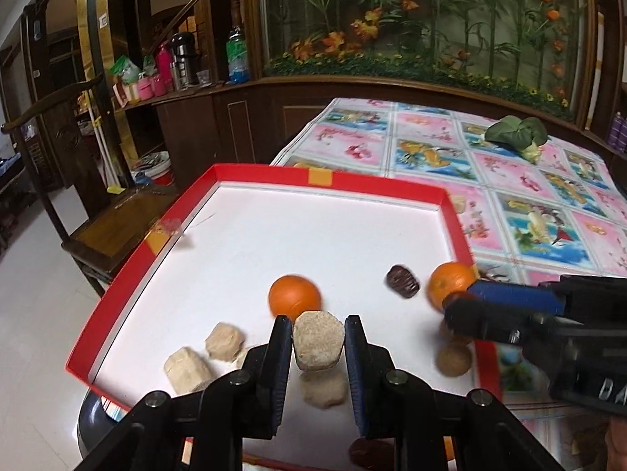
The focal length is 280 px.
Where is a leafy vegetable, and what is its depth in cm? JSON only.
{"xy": [518, 135], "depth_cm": 41.5}
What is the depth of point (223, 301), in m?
0.194
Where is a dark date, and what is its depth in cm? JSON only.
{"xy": [403, 282], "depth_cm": 19.2}
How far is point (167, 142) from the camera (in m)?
1.412
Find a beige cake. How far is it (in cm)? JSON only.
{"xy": [319, 346], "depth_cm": 11.1}
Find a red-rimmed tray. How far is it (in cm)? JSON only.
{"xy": [451, 215], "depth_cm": 24.6}
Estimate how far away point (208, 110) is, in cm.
123.4
